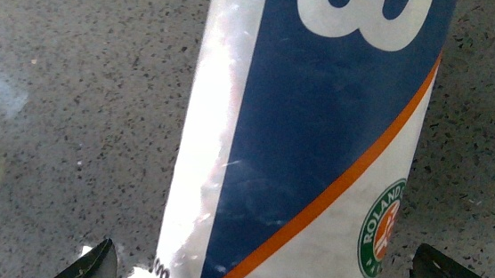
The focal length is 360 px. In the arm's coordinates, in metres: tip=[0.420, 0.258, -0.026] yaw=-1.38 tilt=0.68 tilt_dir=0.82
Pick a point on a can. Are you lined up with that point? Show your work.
Can: at (321, 50)
Where the gripper would land, going straight down: (256, 251)
Error right in the image ~ 0.021 m
Error up in the image ~ 0.049 m
Image right, in the arm's axes = (cos(yaw), sin(yaw)) = (cos(-1.38), sin(-1.38)) = (0.190, -0.982)
Image up, in the arm's axes = (-sin(yaw), cos(yaw)) = (0.982, 0.190)
Move = error right * image right + error up * image up = 0.021 * (0.190, -0.982) + 0.049 * (0.982, 0.190) = (0.052, -0.011) m
Target = tip + move = (0.420, 0.258) + (0.052, -0.011) = (0.472, 0.247) m
Distance to move = sqrt(0.052**2 + (-0.011)**2) = 0.053 m
Lined up (within 0.02 m)? 0.053 >= 0.02, so no
